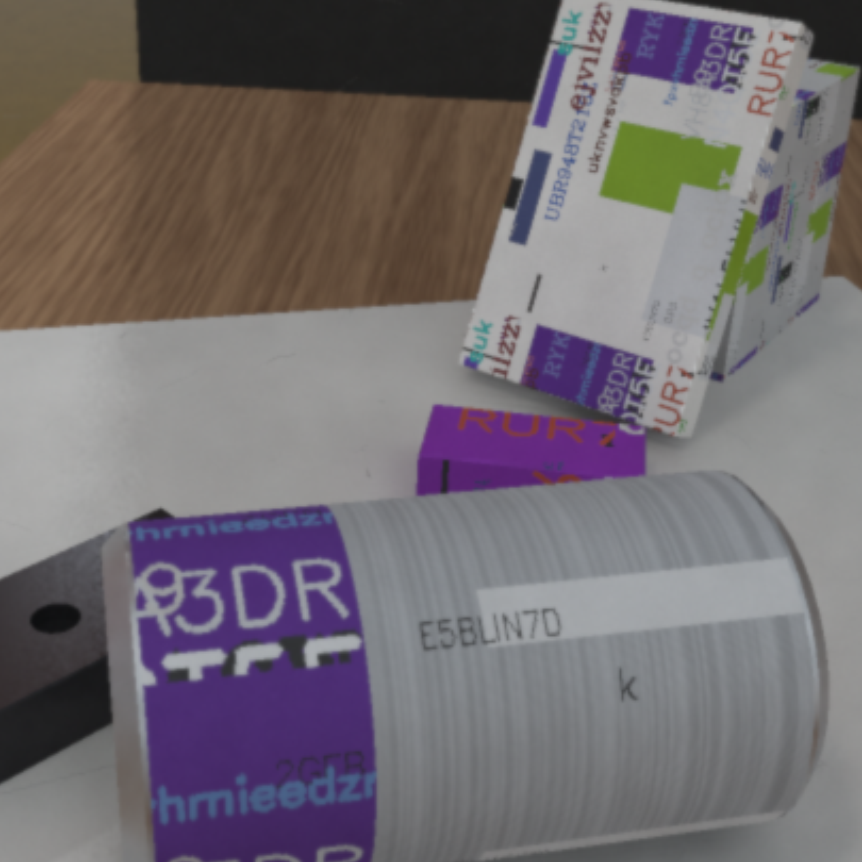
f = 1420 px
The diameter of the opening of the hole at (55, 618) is 1.1 cm.
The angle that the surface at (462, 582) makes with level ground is 24 degrees.
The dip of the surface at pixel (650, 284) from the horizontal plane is 65 degrees.
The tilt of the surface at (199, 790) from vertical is 16 degrees.
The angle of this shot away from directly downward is 61 degrees.
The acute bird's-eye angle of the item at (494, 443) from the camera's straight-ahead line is 83 degrees.
